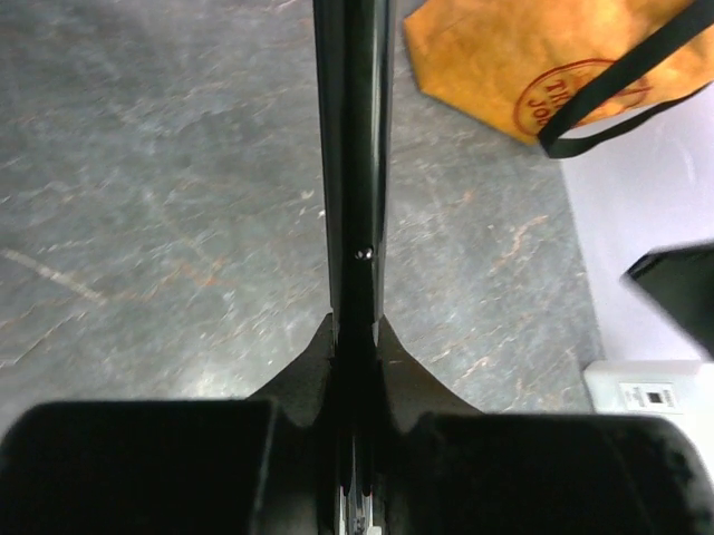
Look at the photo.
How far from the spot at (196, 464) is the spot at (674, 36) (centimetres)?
60.6 centimetres
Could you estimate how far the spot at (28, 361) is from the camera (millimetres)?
286 millimetres
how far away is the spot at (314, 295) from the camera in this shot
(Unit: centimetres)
42.1 centimetres
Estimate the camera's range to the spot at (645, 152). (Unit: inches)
26.7 inches
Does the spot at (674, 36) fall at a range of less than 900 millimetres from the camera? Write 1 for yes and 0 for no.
1
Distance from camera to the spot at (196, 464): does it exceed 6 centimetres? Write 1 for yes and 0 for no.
0
